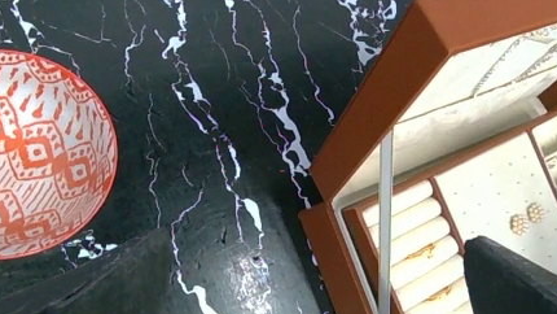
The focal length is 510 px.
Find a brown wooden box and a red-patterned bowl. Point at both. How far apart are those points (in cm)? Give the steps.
Brown wooden box: at (443, 56), depth ≈ 19.8 cm
Red-patterned bowl: at (14, 138), depth ≈ 31.9 cm
Difference in the image plane ≈ 24.5 cm
Depth difference = 31.9 - 19.8 = 12.1 cm
Distance = √(difference in the image plane² + depth difference²) = √(24.5² + 12.1²) = 27.3 cm
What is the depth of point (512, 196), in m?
0.37
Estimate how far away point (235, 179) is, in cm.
38.2
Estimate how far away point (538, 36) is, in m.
0.28
